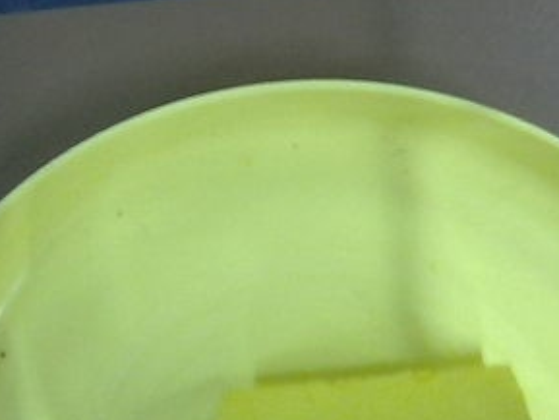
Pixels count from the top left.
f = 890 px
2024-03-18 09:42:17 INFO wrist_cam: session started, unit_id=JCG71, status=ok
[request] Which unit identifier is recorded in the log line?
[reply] The unit identifier is JCG71.
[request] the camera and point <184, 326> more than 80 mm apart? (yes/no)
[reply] Yes.
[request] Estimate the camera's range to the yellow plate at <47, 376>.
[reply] 193 mm.
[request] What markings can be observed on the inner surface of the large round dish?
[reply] A few tiny dark specks are scattered across its otherwise plain surface.
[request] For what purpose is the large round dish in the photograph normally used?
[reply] It is normally used for holding or serving food.
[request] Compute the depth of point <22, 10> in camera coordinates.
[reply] 187 mm.
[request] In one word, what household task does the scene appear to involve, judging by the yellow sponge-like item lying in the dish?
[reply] Cleaning
